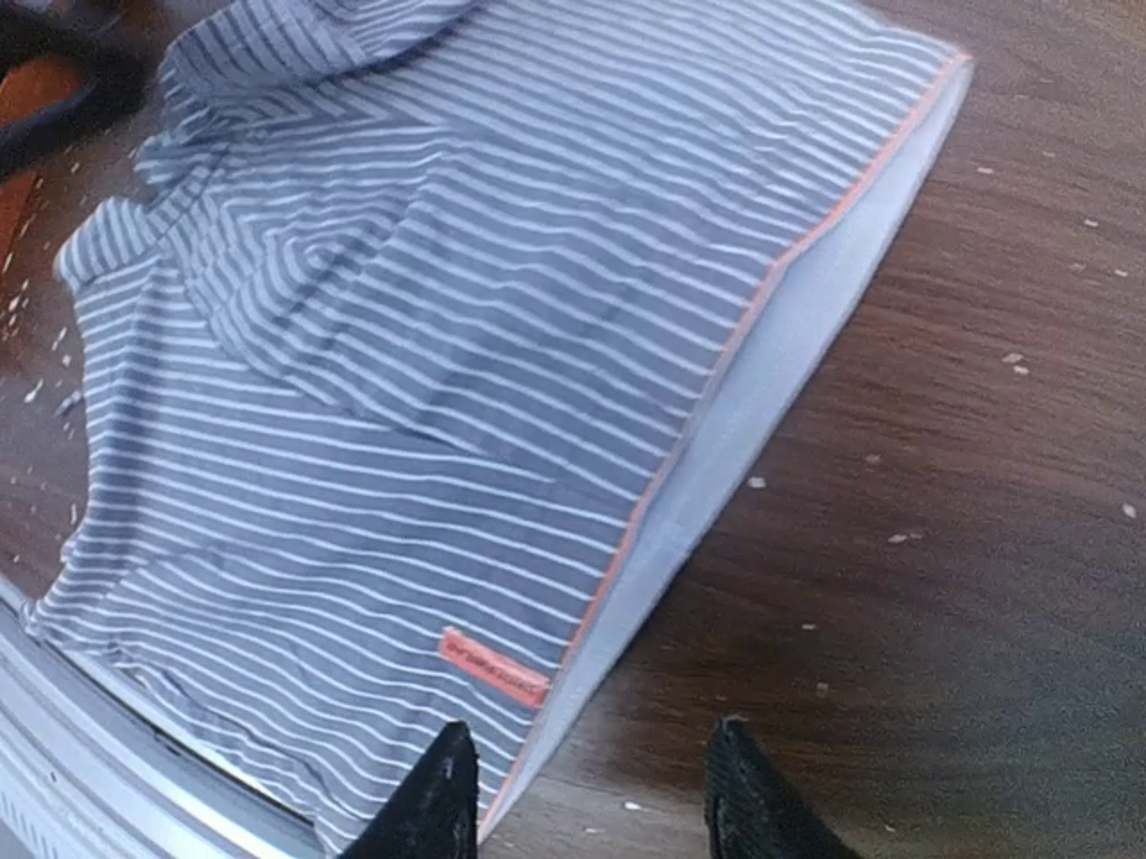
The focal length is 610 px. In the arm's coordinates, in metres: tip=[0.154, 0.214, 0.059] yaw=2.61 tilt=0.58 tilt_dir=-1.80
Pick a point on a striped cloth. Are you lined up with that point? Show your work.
Striped cloth: pixel (423, 308)
Spot straight below the gripper: (630, 672)
Gap right in the image ≈ -0.056 m
Gap up in the image ≈ 0.099 m
Image right, in the arm's axes = (cos(yaw), sin(yaw)) = (cos(2.61), sin(2.61)) = (-0.862, 0.507)
Image up, in the arm's axes = (-sin(yaw), cos(yaw)) = (-0.507, -0.862)
Move = gap right * image right + gap up * image up = -0.056 * (-0.862, 0.507) + 0.099 * (-0.507, -0.862) = (-0.002, -0.114) m
Goal = tip + move = (0.154, 0.214) + (-0.002, -0.114) = (0.152, 0.100) m
Length of the move = sqrt((-0.002)^2 + (-0.114)^2) = 0.114 m
Lined up (within 0.02 m)? 0.114 >= 0.02, so no
